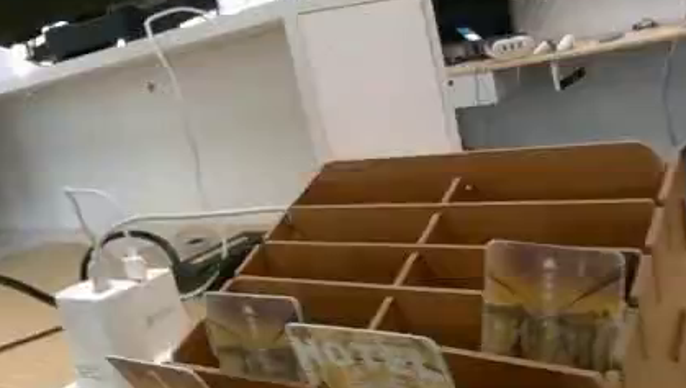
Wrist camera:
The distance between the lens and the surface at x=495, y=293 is 10.2 inches.
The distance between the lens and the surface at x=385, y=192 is 14.3 inches.
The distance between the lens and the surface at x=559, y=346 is 9.9 inches.
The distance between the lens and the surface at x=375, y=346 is 7.8 inches.
